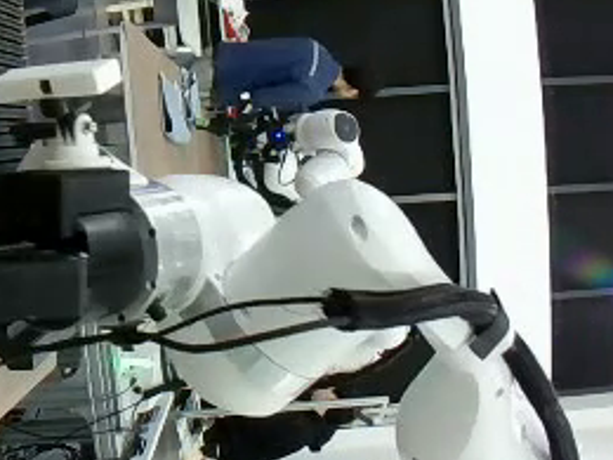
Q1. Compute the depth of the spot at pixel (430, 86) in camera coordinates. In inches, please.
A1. 212 in

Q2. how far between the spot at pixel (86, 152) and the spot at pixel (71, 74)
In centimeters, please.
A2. 5 cm

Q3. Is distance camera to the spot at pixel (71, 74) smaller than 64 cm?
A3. yep

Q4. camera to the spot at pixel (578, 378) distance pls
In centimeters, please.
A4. 553 cm

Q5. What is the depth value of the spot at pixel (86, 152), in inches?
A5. 18 in

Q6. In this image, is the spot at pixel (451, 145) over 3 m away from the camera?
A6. yep

